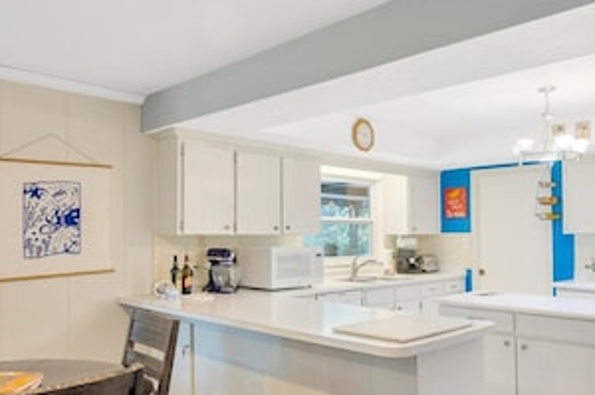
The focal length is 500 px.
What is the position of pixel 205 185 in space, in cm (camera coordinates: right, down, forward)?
(-71, -7, 387)

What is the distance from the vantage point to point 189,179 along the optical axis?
3780mm

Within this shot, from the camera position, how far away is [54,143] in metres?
3.44

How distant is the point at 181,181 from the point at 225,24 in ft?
4.68

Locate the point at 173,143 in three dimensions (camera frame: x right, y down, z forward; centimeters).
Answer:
(-92, -38, 378)

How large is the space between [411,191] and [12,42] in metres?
4.24

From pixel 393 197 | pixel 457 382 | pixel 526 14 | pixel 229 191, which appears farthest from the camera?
pixel 393 197

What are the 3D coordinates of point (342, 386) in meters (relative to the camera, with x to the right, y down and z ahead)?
(0.22, 0.93, 2.39)

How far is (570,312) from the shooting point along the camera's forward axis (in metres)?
2.98

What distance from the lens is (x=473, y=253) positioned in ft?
19.5

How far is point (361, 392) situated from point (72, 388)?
1431 millimetres

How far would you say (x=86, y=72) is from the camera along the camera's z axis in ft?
11.0

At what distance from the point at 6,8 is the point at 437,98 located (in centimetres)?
312

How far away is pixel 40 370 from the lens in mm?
2124

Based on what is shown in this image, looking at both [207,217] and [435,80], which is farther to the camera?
[207,217]

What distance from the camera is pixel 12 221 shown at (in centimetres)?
321

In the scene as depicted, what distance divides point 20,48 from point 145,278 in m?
1.79

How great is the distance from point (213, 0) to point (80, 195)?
1846mm

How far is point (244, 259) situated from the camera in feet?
14.3

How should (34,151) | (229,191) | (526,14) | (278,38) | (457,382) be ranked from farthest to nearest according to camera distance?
(229,191), (34,151), (278,38), (457,382), (526,14)

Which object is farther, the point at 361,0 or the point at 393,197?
the point at 393,197

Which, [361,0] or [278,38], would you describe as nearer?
[361,0]

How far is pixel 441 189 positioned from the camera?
6302mm
